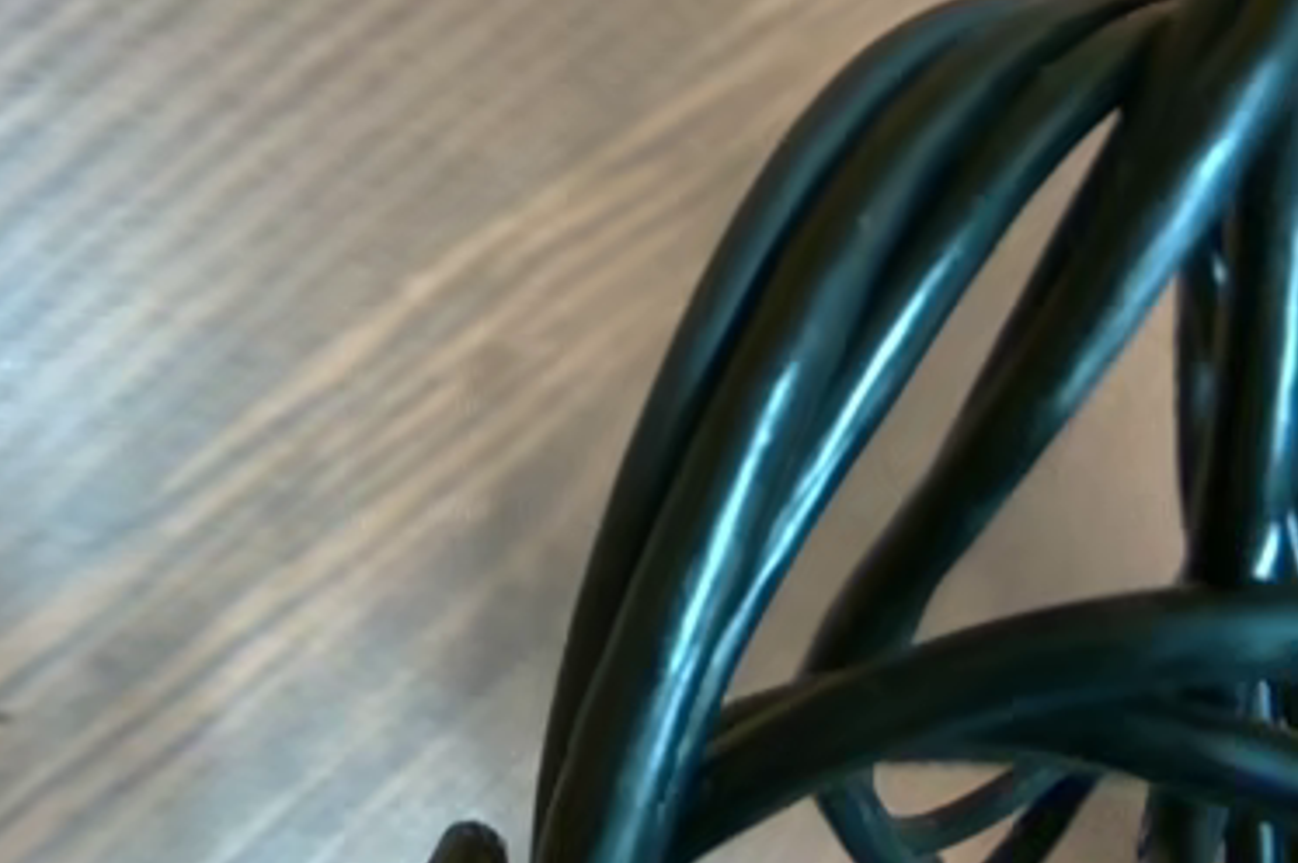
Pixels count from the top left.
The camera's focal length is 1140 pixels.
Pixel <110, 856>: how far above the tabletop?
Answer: Its height is 0.0 centimeters.
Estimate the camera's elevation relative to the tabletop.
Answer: It's 25.7 centimeters up.
